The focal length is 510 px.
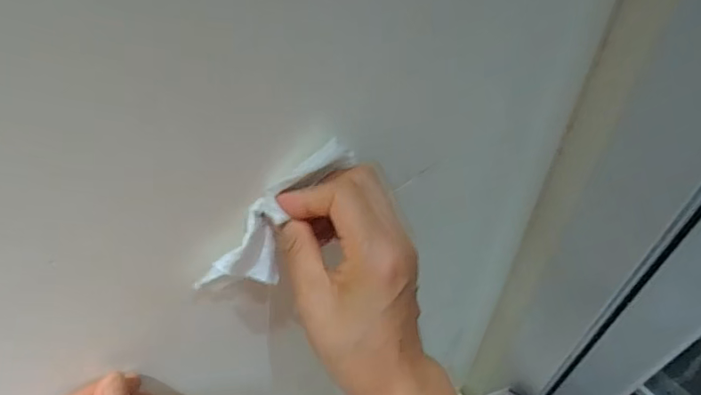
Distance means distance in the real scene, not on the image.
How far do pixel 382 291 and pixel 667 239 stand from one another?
461 mm

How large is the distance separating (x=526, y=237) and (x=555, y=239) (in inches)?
1.46

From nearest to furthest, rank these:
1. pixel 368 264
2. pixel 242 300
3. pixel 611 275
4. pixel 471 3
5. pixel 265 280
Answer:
pixel 368 264 → pixel 265 280 → pixel 242 300 → pixel 471 3 → pixel 611 275

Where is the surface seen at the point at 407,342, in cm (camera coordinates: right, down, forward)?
(3.1, 7.8, 27.4)

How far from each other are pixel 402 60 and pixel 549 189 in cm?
25.0

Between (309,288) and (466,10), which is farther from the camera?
(466,10)

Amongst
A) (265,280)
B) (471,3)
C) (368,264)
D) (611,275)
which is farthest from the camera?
(611,275)

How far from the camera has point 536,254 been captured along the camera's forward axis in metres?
0.686

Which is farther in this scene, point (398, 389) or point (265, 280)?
point (265, 280)

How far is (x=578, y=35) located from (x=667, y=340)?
48.2 centimetres

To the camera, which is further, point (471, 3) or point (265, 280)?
point (471, 3)

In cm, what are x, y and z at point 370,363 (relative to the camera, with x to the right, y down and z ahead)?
(1.0, 8.5, 25.9)

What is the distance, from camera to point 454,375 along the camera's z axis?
2.858 feet

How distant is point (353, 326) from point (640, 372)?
2.248 ft

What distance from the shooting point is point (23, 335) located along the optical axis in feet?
1.607

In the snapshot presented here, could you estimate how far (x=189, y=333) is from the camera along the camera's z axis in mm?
329

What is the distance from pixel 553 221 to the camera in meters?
0.642

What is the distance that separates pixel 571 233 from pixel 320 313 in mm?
476

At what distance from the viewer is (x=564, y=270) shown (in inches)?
27.24

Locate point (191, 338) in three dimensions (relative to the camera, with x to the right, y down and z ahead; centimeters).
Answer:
(-10.3, 9.2, 33.0)

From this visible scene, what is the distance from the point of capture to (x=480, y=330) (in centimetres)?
82.7

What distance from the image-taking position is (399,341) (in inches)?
10.39

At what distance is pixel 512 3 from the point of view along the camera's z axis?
447mm
